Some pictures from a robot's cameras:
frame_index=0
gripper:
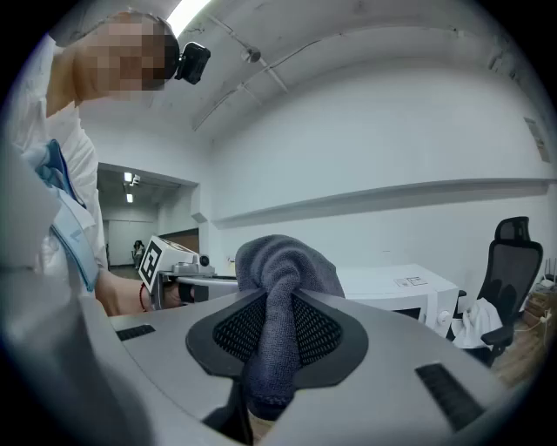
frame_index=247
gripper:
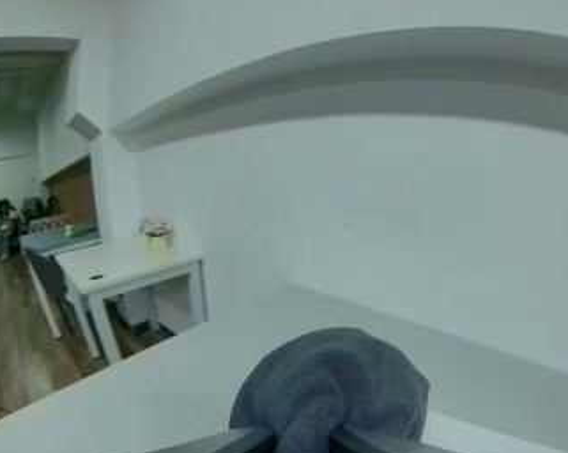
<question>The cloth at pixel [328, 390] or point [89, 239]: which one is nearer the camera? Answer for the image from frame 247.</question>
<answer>Of the cloth at pixel [328, 390] and point [89, 239], the shallower in depth is the cloth at pixel [328, 390].</answer>
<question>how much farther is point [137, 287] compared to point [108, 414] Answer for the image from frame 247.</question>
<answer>The range offset of point [137, 287] beyond point [108, 414] is 76.1 centimetres.</answer>
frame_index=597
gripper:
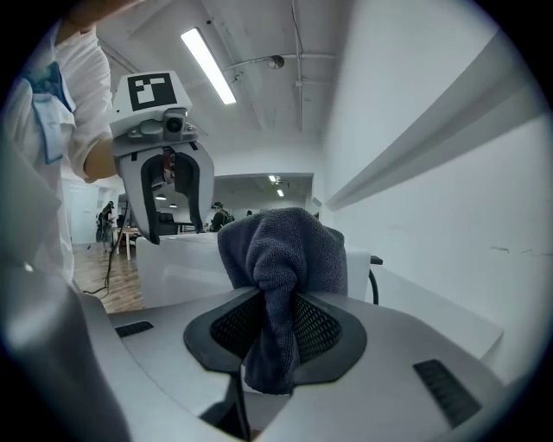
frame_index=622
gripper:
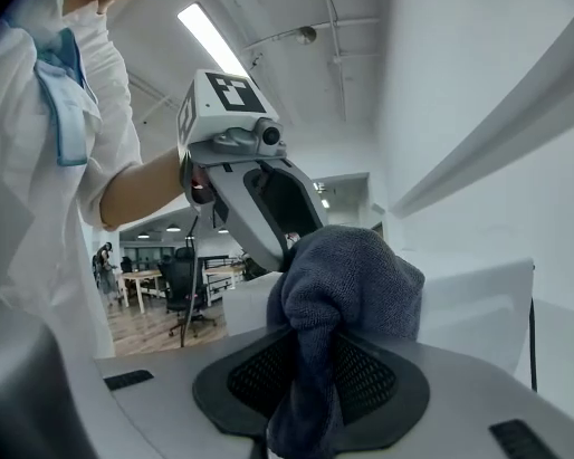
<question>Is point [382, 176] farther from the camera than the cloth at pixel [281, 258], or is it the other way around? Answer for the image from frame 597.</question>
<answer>Depth comparison of point [382, 176] and the cloth at pixel [281, 258]: the farther is point [382, 176].</answer>
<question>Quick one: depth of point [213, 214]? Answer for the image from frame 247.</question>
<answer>Along the camera's viewing axis, point [213, 214] is 126.4 centimetres out.</answer>
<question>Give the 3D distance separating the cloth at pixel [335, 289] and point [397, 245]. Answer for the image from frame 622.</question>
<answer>The straight-line distance between the cloth at pixel [335, 289] and point [397, 245] is 248.8 centimetres.</answer>
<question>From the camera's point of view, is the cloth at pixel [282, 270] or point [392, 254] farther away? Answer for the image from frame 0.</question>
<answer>Given point [392, 254] and the cloth at pixel [282, 270], the farther one from the lens is point [392, 254].</answer>
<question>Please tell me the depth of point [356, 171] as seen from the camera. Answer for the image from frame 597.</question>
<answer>The range from the camera to point [356, 171] is 99.3 centimetres.</answer>
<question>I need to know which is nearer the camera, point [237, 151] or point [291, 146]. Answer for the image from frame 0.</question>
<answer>Out of point [237, 151] and point [291, 146], closest to the camera is point [291, 146].</answer>
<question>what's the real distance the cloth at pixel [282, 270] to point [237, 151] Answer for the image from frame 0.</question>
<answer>The straight-line distance between the cloth at pixel [282, 270] and point [237, 151] is 217.8 centimetres.</answer>
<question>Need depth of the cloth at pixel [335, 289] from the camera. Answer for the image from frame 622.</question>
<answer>The camera sees the cloth at pixel [335, 289] at a depth of 8.7 centimetres.</answer>
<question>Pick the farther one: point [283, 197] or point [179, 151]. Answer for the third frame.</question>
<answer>Ranking point [283, 197] and point [179, 151] by depth, the farther comes out as point [283, 197].</answer>
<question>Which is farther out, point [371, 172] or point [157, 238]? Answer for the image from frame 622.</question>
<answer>Looking at point [371, 172] and point [157, 238], the one further back is point [157, 238].</answer>
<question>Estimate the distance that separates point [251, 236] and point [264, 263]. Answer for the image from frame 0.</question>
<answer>The 3D distance between point [251, 236] and point [264, 263] comes to 166.8 centimetres.</answer>
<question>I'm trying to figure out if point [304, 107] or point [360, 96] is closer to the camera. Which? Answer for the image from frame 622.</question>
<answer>Between point [360, 96] and point [304, 107], the nearer to the camera turns out to be point [360, 96].</answer>
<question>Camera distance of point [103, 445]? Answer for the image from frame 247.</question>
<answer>The camera is separated from point [103, 445] by 29.6 centimetres.</answer>
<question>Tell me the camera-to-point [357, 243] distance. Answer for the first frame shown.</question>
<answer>Point [357, 243] is at a depth of 105.2 centimetres.</answer>
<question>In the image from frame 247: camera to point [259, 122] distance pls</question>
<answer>Along the camera's viewing axis, point [259, 122] is 101.9 centimetres out.</answer>
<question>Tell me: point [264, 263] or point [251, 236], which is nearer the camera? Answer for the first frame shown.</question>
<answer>In the depth comparison of point [264, 263] and point [251, 236], the closer one is point [264, 263].</answer>
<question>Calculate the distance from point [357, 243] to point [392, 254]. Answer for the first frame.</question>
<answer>The vector from point [357, 243] to point [392, 254] has a length of 31.4 centimetres.</answer>
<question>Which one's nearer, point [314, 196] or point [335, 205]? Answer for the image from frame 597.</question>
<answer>Comparing how far point [314, 196] and point [335, 205] are from the camera, the nearer is point [335, 205].</answer>
